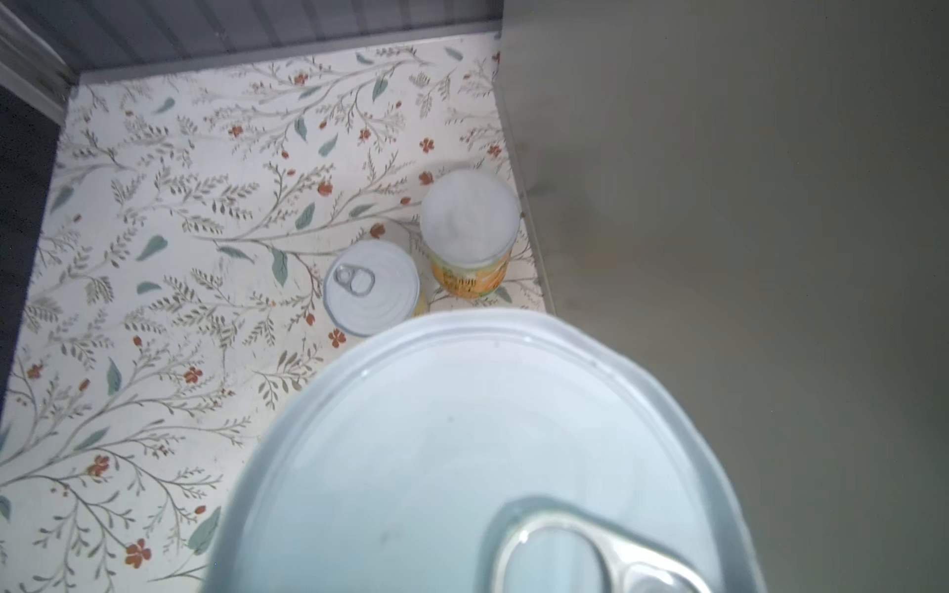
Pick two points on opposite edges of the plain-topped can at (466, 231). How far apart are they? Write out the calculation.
Physical size ≈ 7.3 cm
Opposite edges: (419, 217), (513, 246)
Apparent size = √((513 − 419)² + (246 − 217)²) = 98 px
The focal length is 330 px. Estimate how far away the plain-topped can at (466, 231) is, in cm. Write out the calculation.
Depth = focal length × physical size ÷ apparent size = 330 × 7.3 ÷ 98 = 24.6 cm
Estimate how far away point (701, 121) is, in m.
0.123
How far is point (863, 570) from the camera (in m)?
0.101
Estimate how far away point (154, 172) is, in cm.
35.3
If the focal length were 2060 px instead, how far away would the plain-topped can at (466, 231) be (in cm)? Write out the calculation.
Depth = focal length × physical size ÷ apparent size = 2060 × 7.3 ÷ 98 = 153.4 cm
